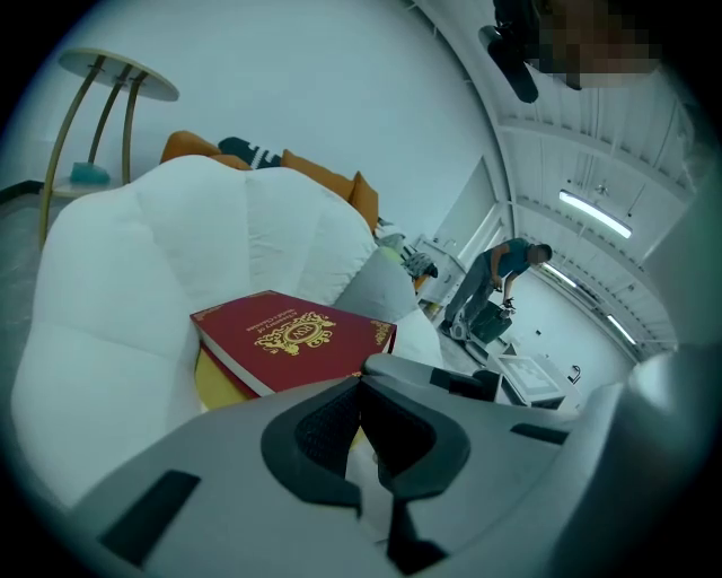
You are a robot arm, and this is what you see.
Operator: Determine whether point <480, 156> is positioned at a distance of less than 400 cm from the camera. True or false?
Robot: true
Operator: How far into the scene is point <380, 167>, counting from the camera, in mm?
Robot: 1311 mm
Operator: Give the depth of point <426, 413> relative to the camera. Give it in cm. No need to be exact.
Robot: 6 cm
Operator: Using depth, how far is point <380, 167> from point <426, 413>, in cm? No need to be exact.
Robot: 170 cm
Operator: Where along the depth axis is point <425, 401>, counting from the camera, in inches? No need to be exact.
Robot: 3 in
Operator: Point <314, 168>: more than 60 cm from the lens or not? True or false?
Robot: true
